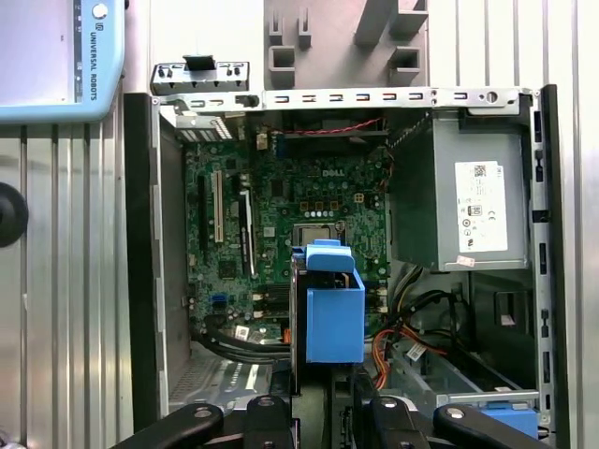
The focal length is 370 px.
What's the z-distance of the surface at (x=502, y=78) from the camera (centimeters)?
48.3 centimeters
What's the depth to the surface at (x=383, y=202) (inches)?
18.1 inches
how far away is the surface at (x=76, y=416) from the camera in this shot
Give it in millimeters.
465 millimeters
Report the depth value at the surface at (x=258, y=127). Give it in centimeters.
37.1 centimeters
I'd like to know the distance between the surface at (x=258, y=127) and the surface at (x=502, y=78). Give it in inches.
13.5 inches
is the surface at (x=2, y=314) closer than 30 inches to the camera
Yep
